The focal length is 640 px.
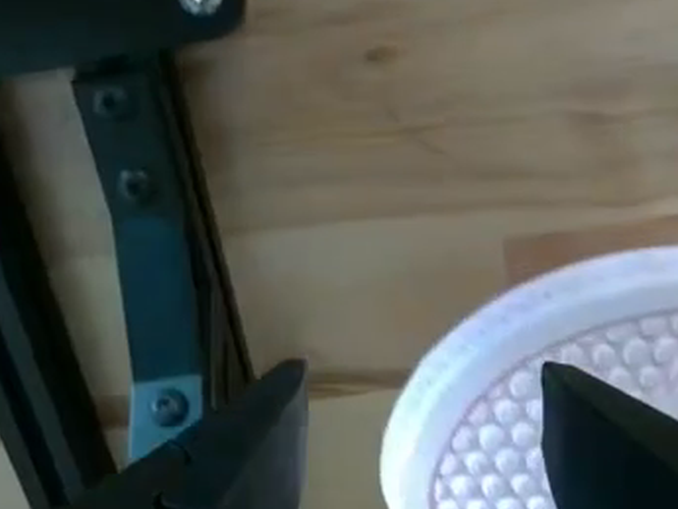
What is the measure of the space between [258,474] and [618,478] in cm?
4.3

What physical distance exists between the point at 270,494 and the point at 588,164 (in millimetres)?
130

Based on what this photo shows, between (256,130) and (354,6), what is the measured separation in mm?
40

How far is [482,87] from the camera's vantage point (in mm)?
163

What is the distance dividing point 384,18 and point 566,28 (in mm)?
46

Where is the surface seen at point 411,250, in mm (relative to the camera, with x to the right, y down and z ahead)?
(20, -1, 177)

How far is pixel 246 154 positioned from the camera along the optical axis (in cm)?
17.1

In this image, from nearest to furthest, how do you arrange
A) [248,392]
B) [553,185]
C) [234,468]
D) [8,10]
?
[234,468] → [248,392] → [8,10] → [553,185]

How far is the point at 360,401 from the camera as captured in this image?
19.3cm

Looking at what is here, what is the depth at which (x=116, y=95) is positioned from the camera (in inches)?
5.55

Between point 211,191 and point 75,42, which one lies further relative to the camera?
point 211,191

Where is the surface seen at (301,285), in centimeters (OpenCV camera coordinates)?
(-1.0, 0.9, 18.1)

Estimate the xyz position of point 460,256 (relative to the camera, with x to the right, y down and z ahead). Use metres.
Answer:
(0.034, 0.001, 0.177)

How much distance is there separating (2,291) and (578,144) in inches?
5.88

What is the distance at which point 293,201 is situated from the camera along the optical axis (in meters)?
0.17

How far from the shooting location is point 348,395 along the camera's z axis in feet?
0.63

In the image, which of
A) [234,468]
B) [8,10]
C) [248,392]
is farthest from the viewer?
[8,10]

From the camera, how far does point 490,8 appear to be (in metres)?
0.16

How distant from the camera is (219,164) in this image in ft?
0.56

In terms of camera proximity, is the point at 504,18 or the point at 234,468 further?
the point at 504,18

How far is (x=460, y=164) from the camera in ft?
0.56

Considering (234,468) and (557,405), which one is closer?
(234,468)

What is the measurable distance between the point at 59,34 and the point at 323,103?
6.2 centimetres
